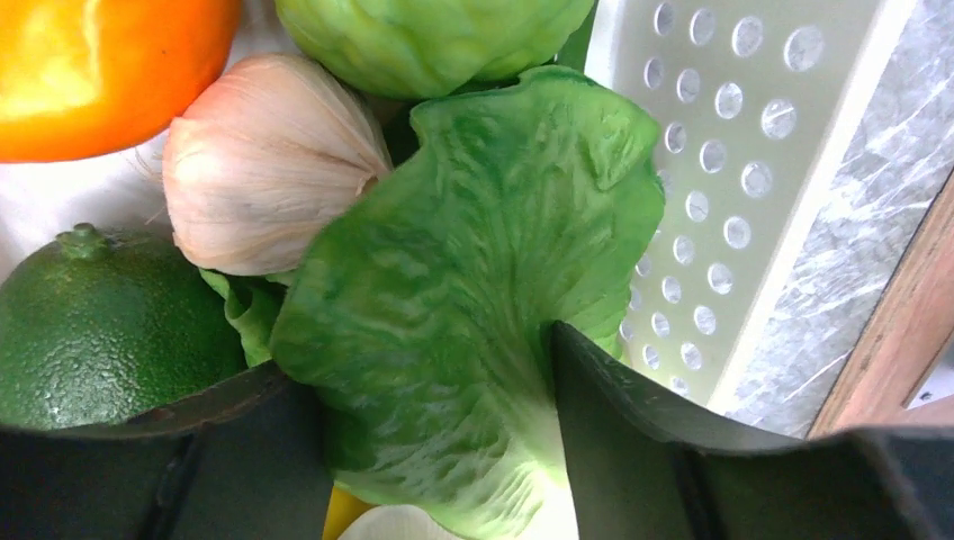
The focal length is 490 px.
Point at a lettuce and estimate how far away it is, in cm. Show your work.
Pixel: (488, 246)
Opposite edges: (404, 503), (521, 76)
Span in the image = √((521 - 404)² + (503 - 76)²) = 443 px
True span ≈ 10.7 cm
Depth = focal length × true span / span in the image = 490 × 10.7 / 443 = 11.8 cm
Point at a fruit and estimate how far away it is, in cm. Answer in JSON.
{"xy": [120, 338], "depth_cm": 10.7}
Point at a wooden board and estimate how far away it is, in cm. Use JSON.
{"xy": [906, 334], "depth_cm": 30.7}
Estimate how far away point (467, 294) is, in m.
0.11
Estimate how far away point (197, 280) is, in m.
0.12
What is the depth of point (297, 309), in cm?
9.2
